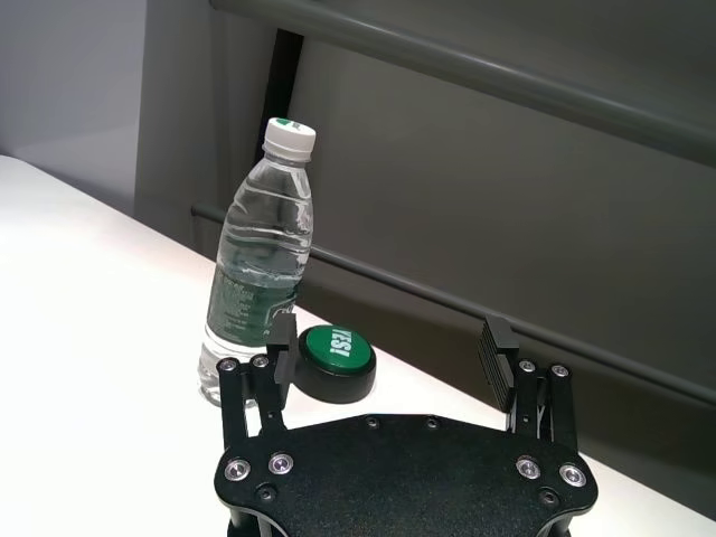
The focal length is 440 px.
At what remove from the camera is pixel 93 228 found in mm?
519

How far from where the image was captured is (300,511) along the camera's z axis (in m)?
0.089

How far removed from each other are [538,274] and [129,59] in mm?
733

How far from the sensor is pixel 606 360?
70.1 cm

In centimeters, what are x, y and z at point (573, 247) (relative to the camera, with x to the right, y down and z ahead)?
(38.5, -4.6, 79.4)

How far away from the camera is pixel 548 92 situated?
0.570m

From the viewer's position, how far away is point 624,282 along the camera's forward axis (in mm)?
791

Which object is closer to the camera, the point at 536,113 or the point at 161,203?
the point at 161,203

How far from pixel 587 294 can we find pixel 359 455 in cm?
83.3

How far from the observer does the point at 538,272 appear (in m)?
0.829

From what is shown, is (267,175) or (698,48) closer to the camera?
(267,175)

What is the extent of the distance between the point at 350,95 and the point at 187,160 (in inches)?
12.60

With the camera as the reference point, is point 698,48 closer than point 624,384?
Yes

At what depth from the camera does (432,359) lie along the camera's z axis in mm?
966

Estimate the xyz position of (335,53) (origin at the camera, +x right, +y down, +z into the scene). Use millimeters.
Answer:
(-46, -398, 793)

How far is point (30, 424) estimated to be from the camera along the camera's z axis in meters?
0.283

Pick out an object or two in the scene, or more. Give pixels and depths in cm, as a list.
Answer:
- bottle (264,267): 26.1 cm

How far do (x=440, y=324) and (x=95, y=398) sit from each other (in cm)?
70.7
